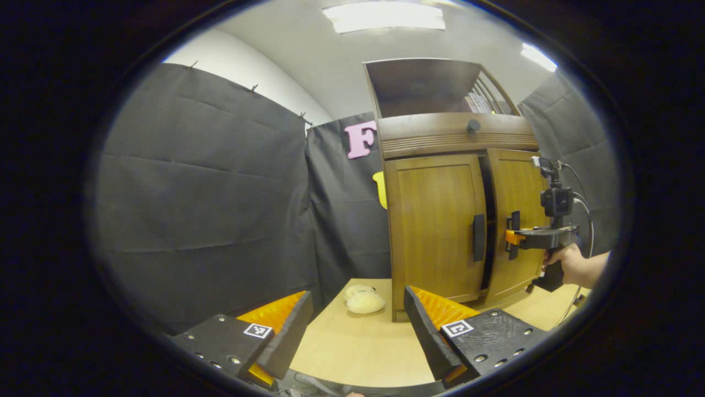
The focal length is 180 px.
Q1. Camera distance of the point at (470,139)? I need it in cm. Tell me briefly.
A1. The point at (470,139) appears at a camera distance of 47.1 centimeters.

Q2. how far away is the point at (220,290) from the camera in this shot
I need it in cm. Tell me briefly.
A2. Measured from the camera, the point at (220,290) is 62.4 centimeters away.

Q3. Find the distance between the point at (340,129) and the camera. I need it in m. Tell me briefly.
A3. The estimated depth of the point at (340,129) from the camera is 1.472 meters.

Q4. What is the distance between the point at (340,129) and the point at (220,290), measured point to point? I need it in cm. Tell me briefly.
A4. The real-world distance between the point at (340,129) and the point at (220,290) is approximately 164.6 centimeters.

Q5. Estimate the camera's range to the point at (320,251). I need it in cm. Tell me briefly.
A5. The point at (320,251) is at a depth of 136.9 centimeters.

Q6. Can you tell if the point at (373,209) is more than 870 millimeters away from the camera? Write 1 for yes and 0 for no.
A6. 1

